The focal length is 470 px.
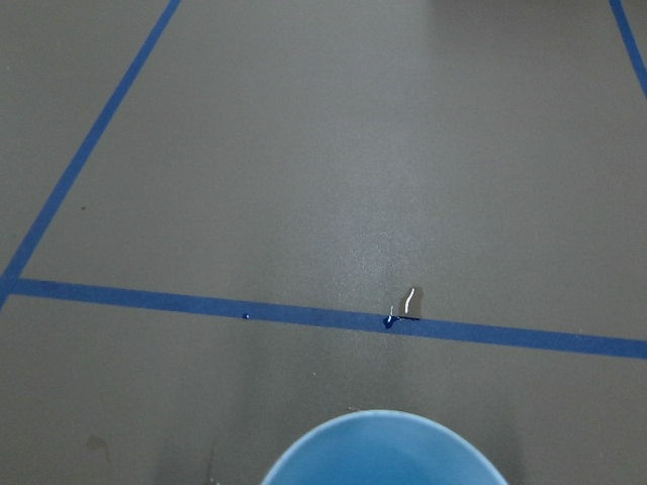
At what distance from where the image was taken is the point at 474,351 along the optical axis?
23.3cm

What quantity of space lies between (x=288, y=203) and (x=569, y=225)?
0.169 m

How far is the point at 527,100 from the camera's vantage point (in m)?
0.345

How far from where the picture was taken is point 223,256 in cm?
26.6

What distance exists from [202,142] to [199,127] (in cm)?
1.6

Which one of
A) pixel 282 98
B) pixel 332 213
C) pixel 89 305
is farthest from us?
pixel 282 98

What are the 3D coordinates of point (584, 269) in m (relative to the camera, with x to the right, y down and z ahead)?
(0.146, 0.016, 0.260)

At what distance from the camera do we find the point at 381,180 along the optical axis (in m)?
0.299

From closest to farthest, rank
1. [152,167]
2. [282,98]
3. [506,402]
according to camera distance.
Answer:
1. [506,402]
2. [152,167]
3. [282,98]

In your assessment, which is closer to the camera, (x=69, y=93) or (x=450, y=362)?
(x=450, y=362)

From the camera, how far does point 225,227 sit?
278mm

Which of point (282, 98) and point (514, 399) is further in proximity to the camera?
point (282, 98)

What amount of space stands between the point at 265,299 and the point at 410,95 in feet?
0.644

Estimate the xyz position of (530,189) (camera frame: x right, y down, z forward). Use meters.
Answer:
(0.130, -0.032, 0.295)

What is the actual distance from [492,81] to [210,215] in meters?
0.237

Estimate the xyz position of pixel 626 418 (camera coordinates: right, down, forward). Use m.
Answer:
(0.139, 0.082, 0.214)

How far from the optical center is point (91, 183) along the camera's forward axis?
0.298 metres

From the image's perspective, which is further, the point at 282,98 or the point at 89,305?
the point at 282,98

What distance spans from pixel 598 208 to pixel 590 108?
97 millimetres

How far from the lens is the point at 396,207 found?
0.939 feet

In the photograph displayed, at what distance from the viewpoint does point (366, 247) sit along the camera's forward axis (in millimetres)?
269

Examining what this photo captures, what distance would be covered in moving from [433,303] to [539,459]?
0.085 metres

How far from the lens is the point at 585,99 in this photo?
345mm
